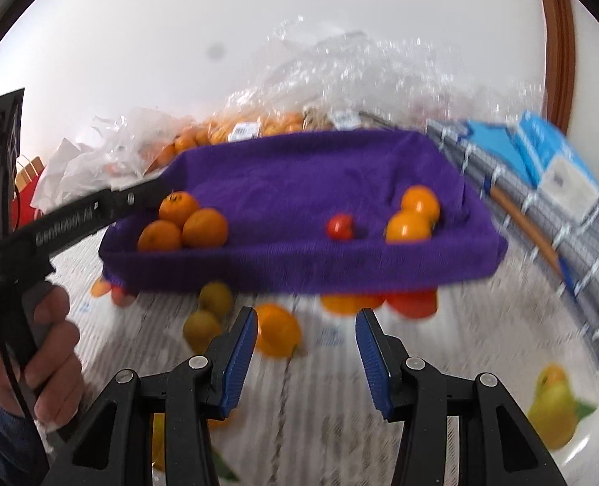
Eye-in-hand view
viewer distance to the towel @ (302, 182): 0.274 meters.
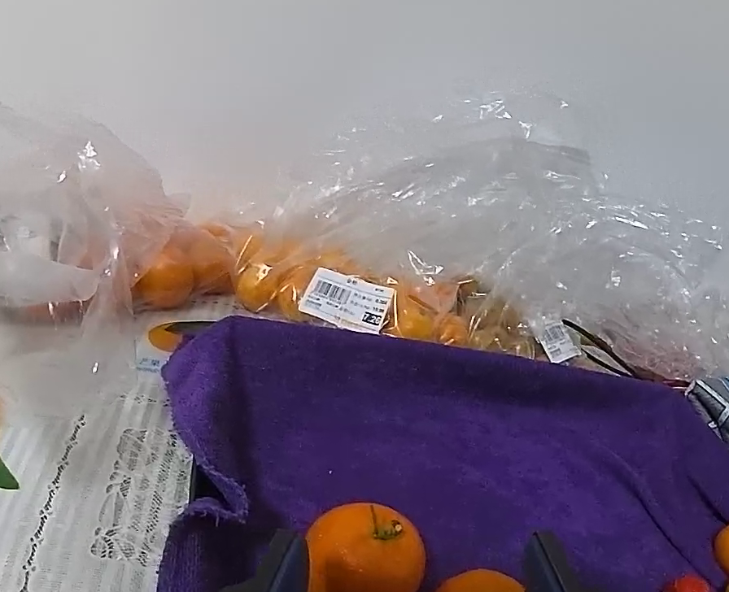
viewer distance to the spot at (440, 525): 0.198 meters.
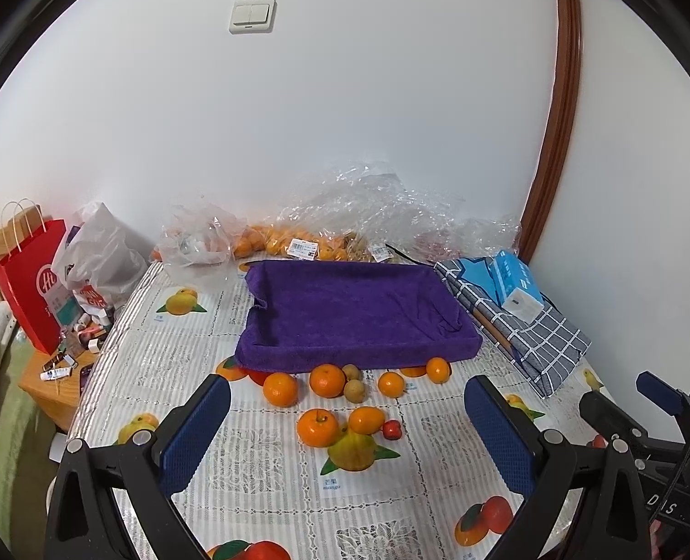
viewer distance to the purple tray @ (353, 313): 0.449 meters.
